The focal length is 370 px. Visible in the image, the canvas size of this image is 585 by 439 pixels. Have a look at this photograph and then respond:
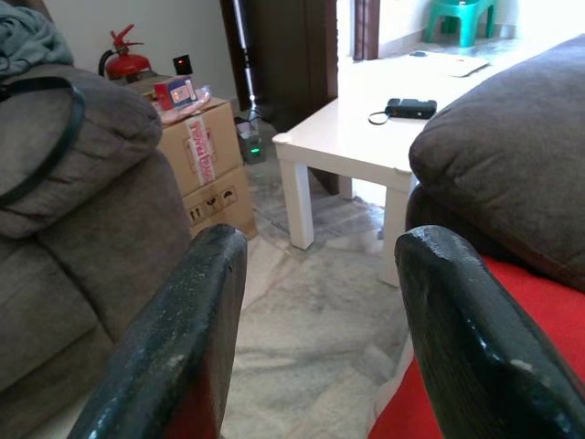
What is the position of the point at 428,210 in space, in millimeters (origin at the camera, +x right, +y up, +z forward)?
(160, 10, 438)

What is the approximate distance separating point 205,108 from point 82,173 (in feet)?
1.457

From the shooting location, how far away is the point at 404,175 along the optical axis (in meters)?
0.735

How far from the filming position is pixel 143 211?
2.091ft

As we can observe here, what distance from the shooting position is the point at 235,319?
3.43 inches

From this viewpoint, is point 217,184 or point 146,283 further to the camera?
point 217,184

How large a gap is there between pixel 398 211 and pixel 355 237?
1.023ft

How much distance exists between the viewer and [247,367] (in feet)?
2.664

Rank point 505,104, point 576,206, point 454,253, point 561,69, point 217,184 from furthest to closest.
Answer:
1. point 217,184
2. point 561,69
3. point 505,104
4. point 576,206
5. point 454,253

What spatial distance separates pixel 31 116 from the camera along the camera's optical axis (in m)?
0.519

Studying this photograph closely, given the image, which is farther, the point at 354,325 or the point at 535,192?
the point at 354,325

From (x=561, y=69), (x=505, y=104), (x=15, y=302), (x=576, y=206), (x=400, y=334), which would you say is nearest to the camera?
(x=576, y=206)

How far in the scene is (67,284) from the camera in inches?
22.95

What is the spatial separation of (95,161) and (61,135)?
0.051 meters

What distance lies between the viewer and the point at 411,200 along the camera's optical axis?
18.55 inches

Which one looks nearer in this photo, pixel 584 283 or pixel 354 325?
pixel 584 283

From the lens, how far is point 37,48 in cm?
75.9

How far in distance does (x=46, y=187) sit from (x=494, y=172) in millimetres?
540

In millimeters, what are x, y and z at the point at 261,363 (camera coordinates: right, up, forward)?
(-72, -321, 815)

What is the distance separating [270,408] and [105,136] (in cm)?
59.0

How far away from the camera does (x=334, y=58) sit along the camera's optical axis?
1.008 meters

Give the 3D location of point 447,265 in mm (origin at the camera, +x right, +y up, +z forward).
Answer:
(31, -10, 75)

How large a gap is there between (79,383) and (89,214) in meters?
0.352
